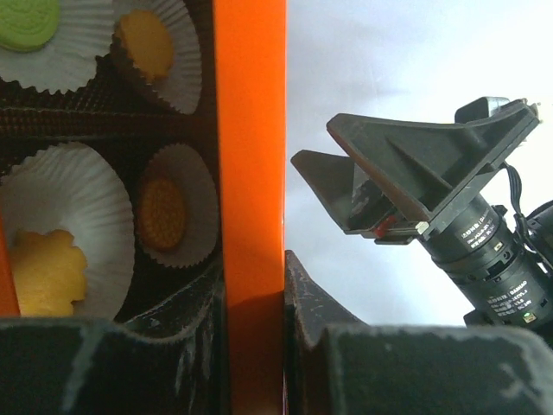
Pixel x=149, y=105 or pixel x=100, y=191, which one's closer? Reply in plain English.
Looking at pixel x=100, y=191 and pixel x=149, y=105, the camera sits closer to pixel x=100, y=191.
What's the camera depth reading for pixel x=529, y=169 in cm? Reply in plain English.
In this image, the depth of pixel x=529, y=169 is roughly 49.0 cm.
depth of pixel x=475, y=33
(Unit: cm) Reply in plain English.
Pixel x=475, y=33 is at a depth of 45.4 cm.
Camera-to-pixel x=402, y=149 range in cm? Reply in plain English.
In camera coordinates, pixel x=402, y=149 has a depth of 22.0 cm.
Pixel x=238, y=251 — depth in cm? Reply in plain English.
Pixel x=238, y=251 appears at a camera distance of 9.2 cm.
